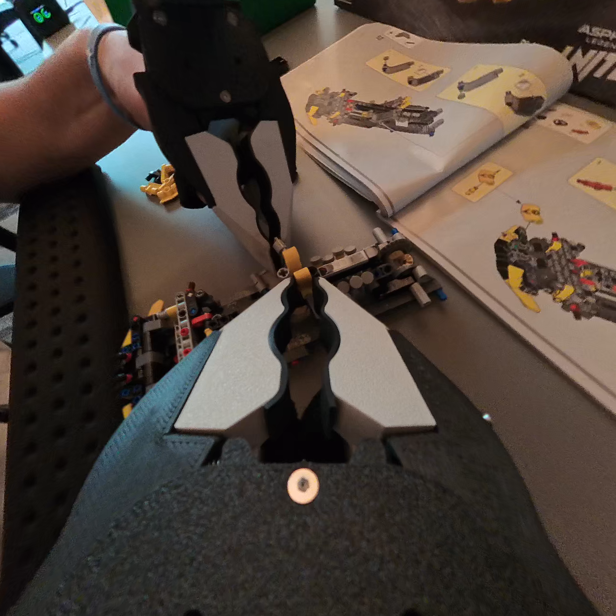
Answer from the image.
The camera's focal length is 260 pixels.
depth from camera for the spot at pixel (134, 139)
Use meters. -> Approx. 0.348 meters.
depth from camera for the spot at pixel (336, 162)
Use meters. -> Approx. 0.244 meters.
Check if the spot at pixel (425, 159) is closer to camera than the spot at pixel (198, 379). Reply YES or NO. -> NO.
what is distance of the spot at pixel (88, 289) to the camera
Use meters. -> Approx. 0.230 meters.
